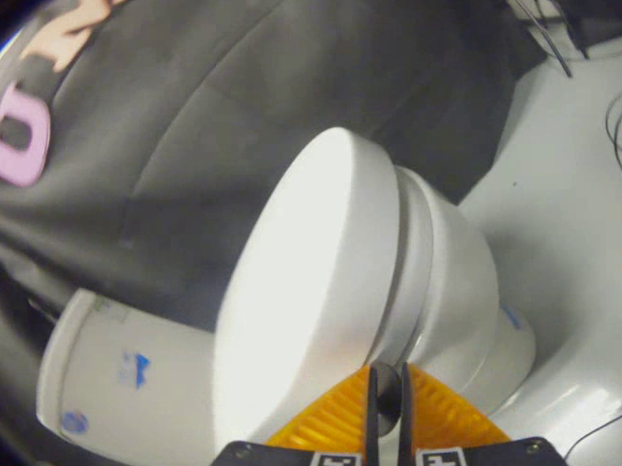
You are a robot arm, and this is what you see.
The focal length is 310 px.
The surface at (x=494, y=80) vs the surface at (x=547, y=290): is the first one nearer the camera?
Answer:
no
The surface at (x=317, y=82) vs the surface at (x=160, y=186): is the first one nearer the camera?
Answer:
yes
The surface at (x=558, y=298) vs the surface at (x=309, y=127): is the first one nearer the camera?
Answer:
yes
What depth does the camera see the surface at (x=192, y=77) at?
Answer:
The depth is 20.8 inches.
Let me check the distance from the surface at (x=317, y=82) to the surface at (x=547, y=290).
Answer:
About 24.4 inches apart.
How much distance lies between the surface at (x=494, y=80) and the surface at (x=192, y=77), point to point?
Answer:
Close to 27.5 inches.
